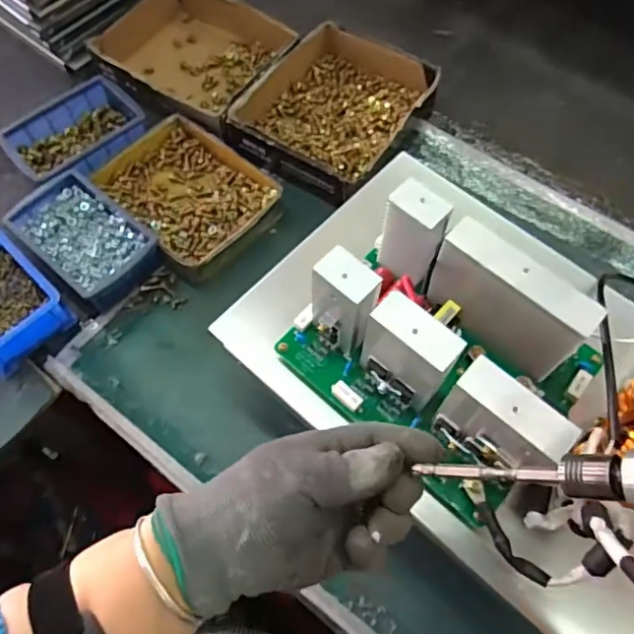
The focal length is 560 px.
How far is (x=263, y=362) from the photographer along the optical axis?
441mm

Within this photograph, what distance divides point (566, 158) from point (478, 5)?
1.296 feet

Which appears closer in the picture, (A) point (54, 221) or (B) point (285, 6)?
(A) point (54, 221)

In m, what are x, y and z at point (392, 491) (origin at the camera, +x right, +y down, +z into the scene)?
(0.041, 0.095, 0.305)

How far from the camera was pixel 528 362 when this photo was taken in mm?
405

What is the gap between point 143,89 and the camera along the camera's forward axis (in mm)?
687

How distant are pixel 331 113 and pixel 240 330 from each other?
1.203ft

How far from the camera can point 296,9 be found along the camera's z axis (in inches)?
36.38

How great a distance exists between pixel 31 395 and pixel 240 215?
28.0 centimetres

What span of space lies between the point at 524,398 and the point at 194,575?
20.3cm

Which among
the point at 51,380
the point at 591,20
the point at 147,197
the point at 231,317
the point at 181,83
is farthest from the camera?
the point at 591,20

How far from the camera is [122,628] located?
0.27m

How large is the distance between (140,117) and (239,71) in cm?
16.6

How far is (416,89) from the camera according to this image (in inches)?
27.49

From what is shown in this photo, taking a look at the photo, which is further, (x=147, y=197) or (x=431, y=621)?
(x=147, y=197)

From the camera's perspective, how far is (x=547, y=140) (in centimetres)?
68.5

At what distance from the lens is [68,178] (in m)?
0.61

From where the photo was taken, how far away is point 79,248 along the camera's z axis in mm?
594

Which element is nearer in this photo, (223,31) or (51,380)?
(51,380)

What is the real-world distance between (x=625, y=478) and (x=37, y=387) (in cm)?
52.4

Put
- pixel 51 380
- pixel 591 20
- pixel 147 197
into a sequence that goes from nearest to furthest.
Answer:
pixel 51 380, pixel 147 197, pixel 591 20

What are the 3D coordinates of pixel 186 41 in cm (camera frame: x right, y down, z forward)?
(-17.7, -37.3, 76.0)

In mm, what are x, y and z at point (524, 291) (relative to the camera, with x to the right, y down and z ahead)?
(127, -15, 344)
